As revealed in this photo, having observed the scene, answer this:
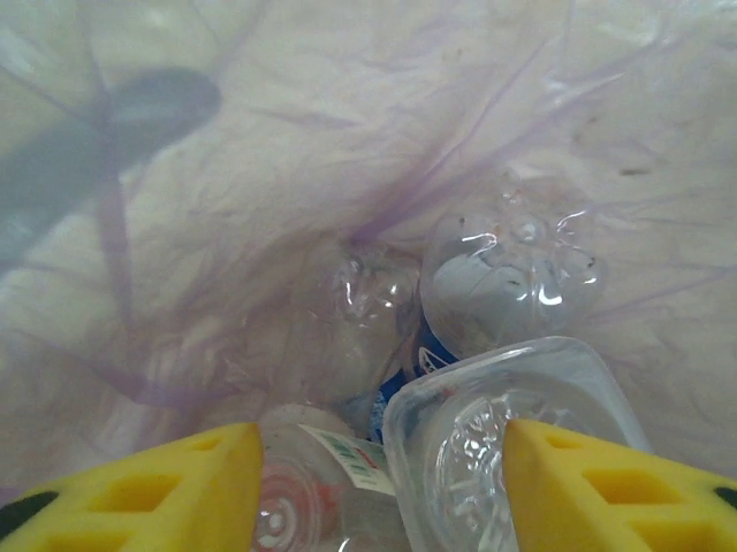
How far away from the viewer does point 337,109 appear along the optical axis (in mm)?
135

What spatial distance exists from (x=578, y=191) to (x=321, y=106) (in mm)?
95

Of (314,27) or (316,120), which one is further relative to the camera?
(316,120)

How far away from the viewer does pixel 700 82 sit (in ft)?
0.373

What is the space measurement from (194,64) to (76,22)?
0.025 m

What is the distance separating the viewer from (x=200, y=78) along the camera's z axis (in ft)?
0.334

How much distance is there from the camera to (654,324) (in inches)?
7.04

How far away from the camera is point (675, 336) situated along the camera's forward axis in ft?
0.569

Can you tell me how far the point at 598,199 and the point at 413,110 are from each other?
73 millimetres

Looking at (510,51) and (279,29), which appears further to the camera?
(510,51)

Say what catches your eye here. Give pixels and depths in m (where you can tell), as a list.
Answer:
- pink bag (288,173): 0.154 m
- square clear bottle (495,449)

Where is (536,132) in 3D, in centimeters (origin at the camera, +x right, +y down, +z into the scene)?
(5.3, -4.7, 14.8)

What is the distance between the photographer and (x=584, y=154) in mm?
147

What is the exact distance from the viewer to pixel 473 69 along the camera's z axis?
0.427 feet

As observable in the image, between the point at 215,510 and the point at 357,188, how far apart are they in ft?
0.435

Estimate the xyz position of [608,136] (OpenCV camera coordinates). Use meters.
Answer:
(0.072, -0.043, 0.137)

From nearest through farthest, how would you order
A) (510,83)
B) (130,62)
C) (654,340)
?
(130,62)
(510,83)
(654,340)

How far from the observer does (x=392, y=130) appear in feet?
0.500
